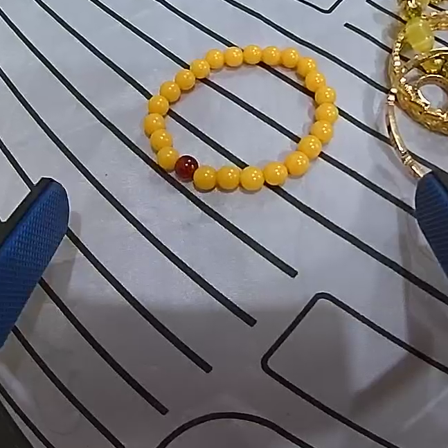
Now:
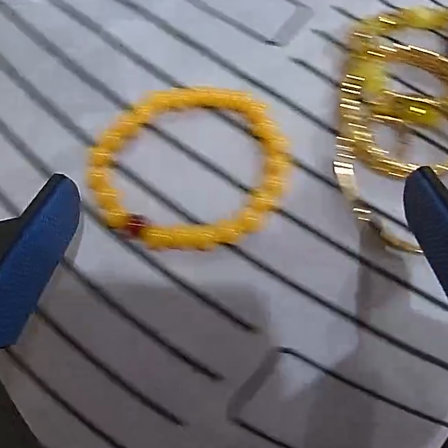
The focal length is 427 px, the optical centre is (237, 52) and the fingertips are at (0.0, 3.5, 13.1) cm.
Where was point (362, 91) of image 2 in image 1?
[411, 53]
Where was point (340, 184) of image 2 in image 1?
[388, 136]
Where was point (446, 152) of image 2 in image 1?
out of view
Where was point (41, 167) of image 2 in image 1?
[101, 117]
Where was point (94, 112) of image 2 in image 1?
[154, 69]
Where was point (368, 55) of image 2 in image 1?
[416, 21]
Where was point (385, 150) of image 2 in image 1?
[433, 107]
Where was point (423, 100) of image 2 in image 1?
out of view
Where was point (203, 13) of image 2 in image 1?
out of view
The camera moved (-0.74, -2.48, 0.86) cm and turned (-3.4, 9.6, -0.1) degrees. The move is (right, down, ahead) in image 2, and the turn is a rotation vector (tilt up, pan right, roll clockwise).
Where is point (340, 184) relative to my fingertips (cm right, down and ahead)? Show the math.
Match in image 1: (388, 136)
Lens distortion: large, but it mostly cancels out here
With the camera's turn undone = (388, 136) rotated by (3.4, -9.6, 0.1) degrees = (310, 107)
Shift in y = 107 − 184 = -77 px
Pixels from centre = 107 − 52 = 55 px
Depth = (focal length × move down − pixels from centre × move ahead) / shift = (427 × (-2.48) − 55 × 0.86) / (-77) = (-1058.96 − 47.3) / (-77) = -1106.26 / (-77) = 14.4 cm
Right of the camera ≈ 3.7 cm
Down from the camera ≈ 4.7 cm
From the fingertips = (right, down, depth) − fingertips = (3.7, 4.7, 14.4) − (0.0, 3.5, 13.1) = (3.7, 1.2, 1.3) cm
Is that point where the fingertips would close? maybe
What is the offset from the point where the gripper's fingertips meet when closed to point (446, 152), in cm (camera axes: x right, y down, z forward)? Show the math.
Match in image 1: out of view, so can't triangulate
Estimated depth ≈ 14.6 cm
Right of the camera ≈ 8.0 cm
Down from the camera ≈ 3.8 cm
From the fingertips = (right, down, depth) − fingertips = (8.0, 3.8, 14.6) − (0.0, 3.5, 13.1) = (8.0, 0.3, 1.5) cm
Is that point where the fingertips would close? no
